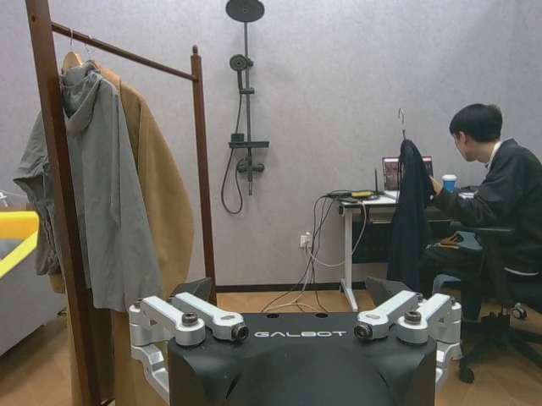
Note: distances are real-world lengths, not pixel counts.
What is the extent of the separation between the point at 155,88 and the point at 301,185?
124.8 cm

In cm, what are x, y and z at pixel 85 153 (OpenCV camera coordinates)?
(-53.3, -15.2, 94.0)

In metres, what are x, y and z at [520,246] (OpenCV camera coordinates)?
(1.034, 0.166, 1.378)

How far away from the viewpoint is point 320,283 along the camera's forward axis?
8.370 feet

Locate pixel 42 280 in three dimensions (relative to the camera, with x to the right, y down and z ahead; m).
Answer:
(-1.264, 0.404, 1.804)

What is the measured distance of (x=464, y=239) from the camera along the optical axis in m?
1.65

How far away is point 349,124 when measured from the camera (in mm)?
2362

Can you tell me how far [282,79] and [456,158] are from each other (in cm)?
137.2

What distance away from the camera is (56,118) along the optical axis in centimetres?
89.8

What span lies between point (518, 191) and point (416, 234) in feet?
1.85

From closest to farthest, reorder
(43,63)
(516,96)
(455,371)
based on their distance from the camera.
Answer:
(43,63) < (455,371) < (516,96)

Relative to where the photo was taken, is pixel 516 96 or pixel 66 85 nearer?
pixel 66 85

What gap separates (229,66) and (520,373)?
2423 millimetres

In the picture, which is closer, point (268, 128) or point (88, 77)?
point (88, 77)

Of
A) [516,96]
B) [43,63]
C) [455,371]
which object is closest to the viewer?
[43,63]

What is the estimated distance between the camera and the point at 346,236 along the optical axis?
2.24 metres

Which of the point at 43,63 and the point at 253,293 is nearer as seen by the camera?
the point at 43,63

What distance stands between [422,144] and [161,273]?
2.08 meters

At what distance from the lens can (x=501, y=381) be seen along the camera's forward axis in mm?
1508

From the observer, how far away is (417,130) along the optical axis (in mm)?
2364

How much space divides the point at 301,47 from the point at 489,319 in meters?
2.05

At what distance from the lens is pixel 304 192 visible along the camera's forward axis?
2.44 m

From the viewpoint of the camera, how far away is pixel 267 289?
100.52 inches
